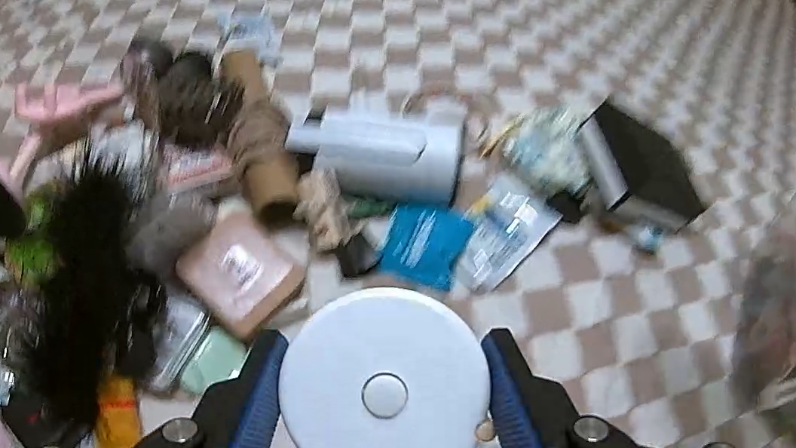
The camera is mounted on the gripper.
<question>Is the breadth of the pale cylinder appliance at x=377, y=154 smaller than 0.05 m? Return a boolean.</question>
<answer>false</answer>
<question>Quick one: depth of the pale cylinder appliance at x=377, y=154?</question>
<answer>around 34.6 cm</answer>
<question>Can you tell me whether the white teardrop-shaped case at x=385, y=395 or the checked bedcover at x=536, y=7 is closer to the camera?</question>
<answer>the white teardrop-shaped case</answer>
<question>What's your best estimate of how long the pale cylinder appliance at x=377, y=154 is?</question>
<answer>around 13.3 cm</answer>
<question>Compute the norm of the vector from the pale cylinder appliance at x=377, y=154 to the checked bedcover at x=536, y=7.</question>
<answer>around 41.7 cm</answer>
